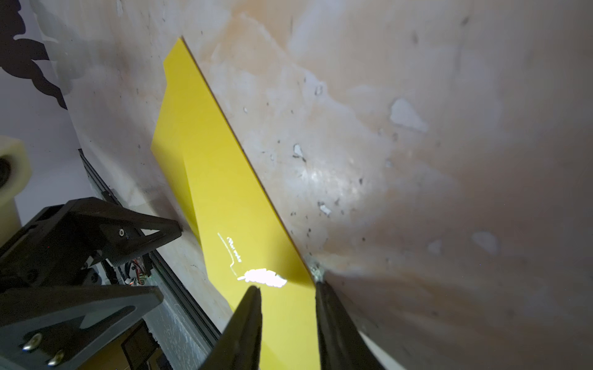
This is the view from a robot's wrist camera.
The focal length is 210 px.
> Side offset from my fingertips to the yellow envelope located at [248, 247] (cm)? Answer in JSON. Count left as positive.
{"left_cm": 2.6}
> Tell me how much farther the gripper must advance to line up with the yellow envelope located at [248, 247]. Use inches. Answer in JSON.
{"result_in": 1.3}
